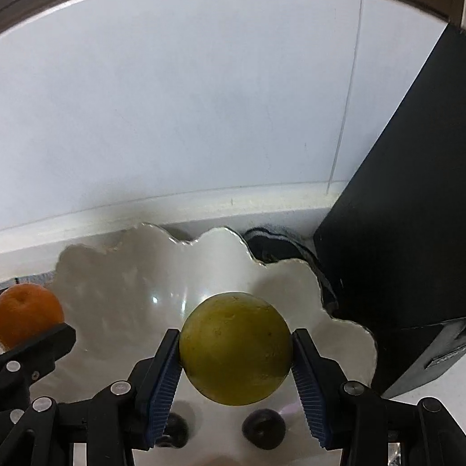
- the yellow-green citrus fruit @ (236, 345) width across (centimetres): 4.4
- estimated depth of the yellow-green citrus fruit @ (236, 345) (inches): 3.8
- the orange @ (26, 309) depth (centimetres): 11.5
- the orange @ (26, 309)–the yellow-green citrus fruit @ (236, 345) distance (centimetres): 11.4
